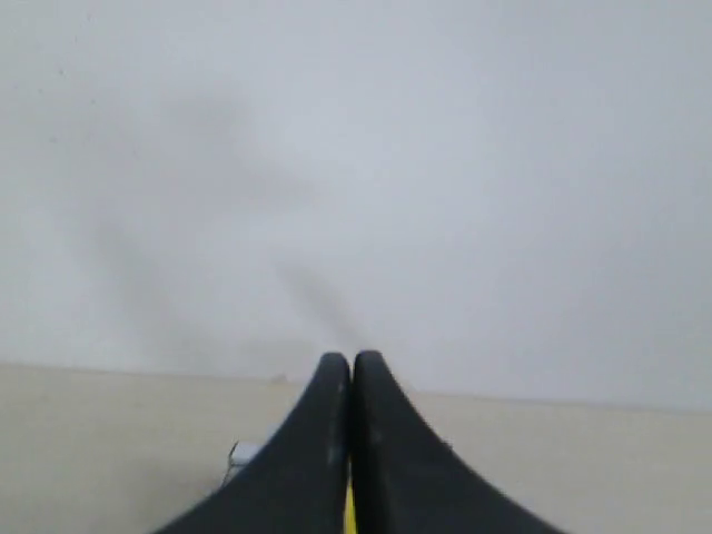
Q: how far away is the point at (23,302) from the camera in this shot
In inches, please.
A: 25.4 in
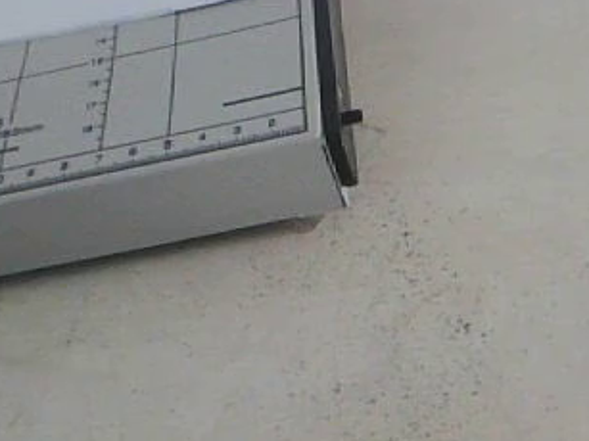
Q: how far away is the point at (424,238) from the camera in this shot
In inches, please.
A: 10.7 in
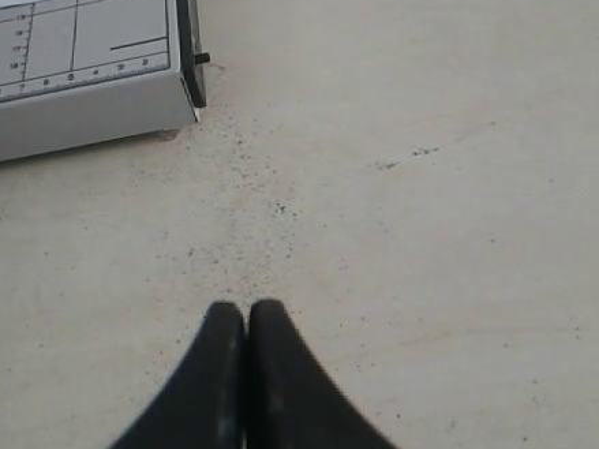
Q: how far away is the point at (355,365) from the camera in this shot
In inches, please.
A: 8.7 in
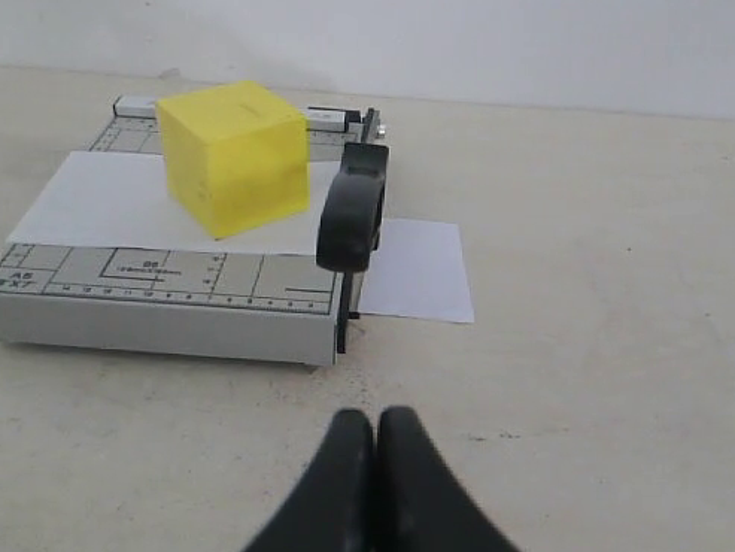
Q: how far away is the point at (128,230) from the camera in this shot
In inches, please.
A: 16.0 in
